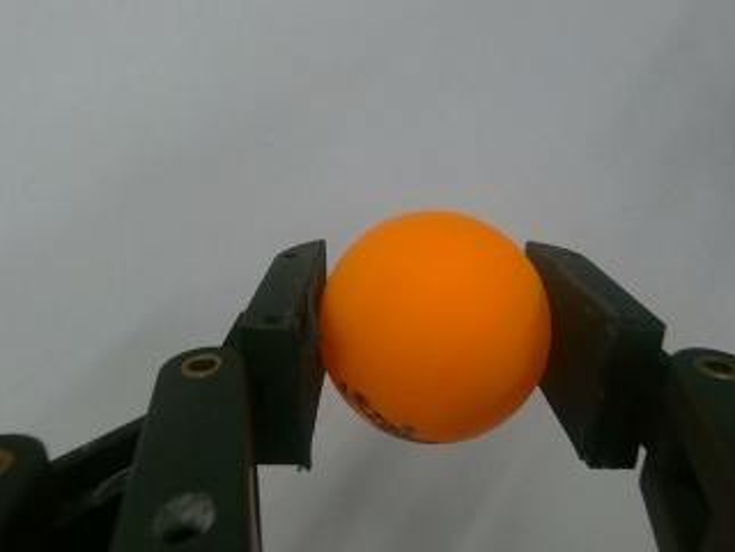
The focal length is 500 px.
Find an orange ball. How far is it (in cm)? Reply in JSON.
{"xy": [432, 304], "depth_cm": 7.9}
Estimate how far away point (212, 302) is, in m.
0.16
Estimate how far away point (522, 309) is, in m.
0.08
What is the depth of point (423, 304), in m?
0.08
